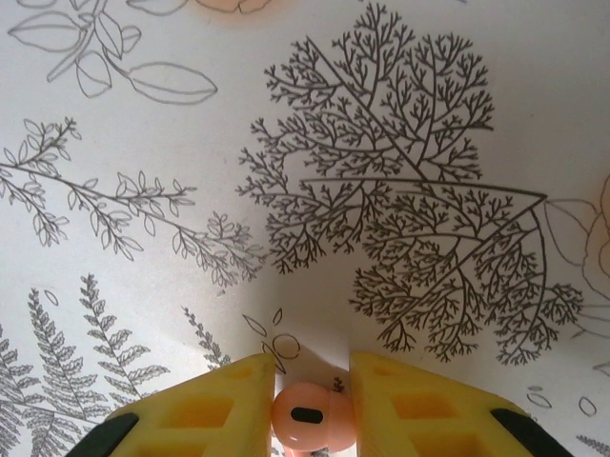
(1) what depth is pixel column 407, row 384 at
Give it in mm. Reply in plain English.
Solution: From the lens, pixel column 407, row 384 is about 73 mm away.
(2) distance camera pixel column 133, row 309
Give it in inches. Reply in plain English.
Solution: The depth of pixel column 133, row 309 is 3.9 in.
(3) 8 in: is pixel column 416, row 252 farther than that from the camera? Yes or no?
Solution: no
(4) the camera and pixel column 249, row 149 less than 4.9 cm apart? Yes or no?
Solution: no
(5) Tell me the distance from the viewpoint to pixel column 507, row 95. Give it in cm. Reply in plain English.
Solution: Pixel column 507, row 95 sits 7.1 cm from the camera.
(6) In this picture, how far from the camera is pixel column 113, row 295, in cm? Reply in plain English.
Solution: Pixel column 113, row 295 sits 10.0 cm from the camera.
